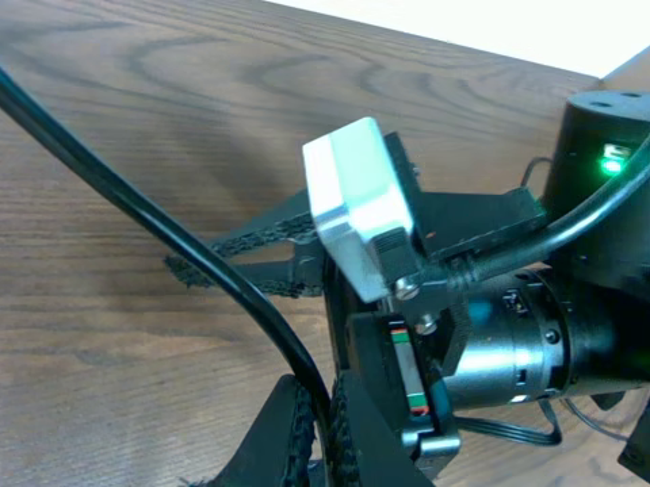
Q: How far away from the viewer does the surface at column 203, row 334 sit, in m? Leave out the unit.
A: 0.315
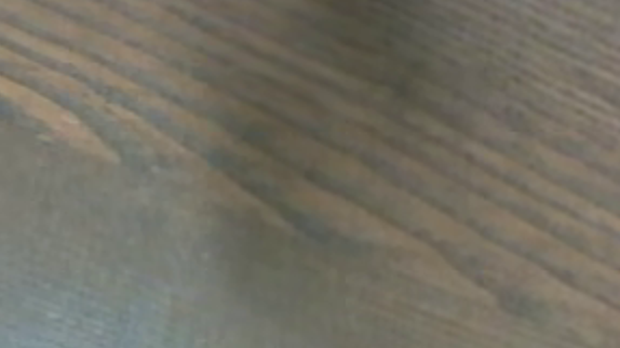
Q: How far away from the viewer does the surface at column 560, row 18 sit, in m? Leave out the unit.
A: 0.319
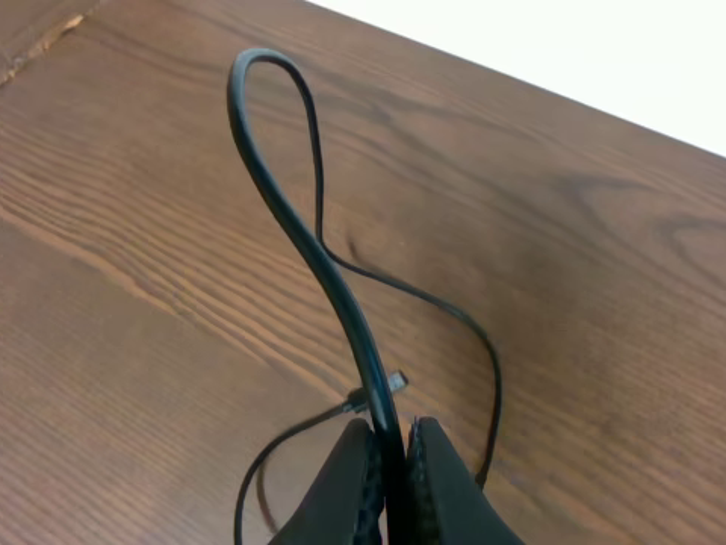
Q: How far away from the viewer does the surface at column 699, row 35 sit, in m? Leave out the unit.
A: 0.354
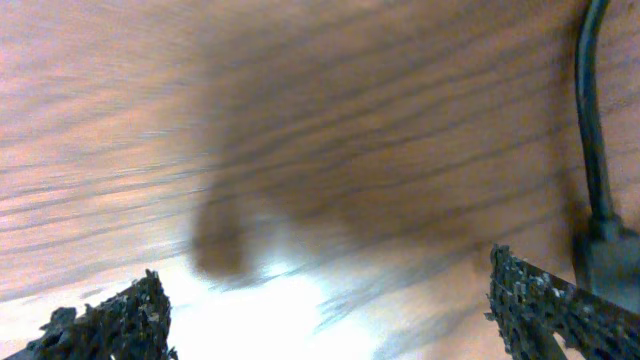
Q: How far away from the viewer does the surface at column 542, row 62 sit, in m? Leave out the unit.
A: 0.100
